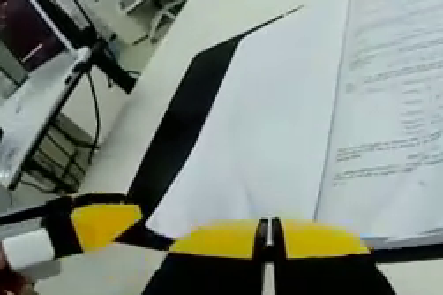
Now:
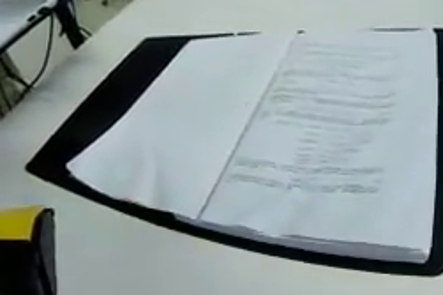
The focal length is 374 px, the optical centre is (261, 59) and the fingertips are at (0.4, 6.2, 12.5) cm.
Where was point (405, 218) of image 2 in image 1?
out of view
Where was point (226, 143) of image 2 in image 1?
[318, 138]
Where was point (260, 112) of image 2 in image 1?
[343, 87]
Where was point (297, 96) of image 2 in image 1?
[379, 53]
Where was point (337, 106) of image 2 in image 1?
[430, 48]
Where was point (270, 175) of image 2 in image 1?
[382, 160]
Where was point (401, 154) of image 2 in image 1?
out of view
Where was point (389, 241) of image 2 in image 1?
out of view
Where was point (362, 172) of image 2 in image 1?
out of view
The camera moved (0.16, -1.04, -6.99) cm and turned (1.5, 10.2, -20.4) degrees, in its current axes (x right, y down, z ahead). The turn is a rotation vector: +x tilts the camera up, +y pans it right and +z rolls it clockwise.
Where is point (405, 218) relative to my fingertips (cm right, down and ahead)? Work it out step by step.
In image 1: out of view, so can't triangulate
Estimated depth ~ 23.8 cm
Right of the camera ~ 10.3 cm
Down from the camera ~ 11.4 cm
From the fingertips = (right, down, depth) - fingertips = (10.3, 11.4, 23.8) - (0.4, 6.2, 12.5) = (9.9, 5.2, 11.3) cm
Would closing now pinch that exact spot? no
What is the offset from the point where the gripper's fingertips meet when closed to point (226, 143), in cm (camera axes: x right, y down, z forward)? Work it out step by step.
In image 1: (318, 138)
Lens distortion: small
With the camera's turn undone = (318, 138) rotated by (-1.5, -10.2, 20.4) degrees = (220, 151)
Disparity in y = 151 - 143 = 8 px, too small to triangulate
Estimated depth ~ 35.7 cm
Right of the camera ~ -3.4 cm
Down from the camera ~ 8.2 cm
From the fingertips = (right, down, depth) - fingertips = (-3.4, 8.2, 35.7) - (0.4, 6.2, 12.5) = (-3.8, 2.0, 23.2) cm
Would closing now pinch that exact spot? no
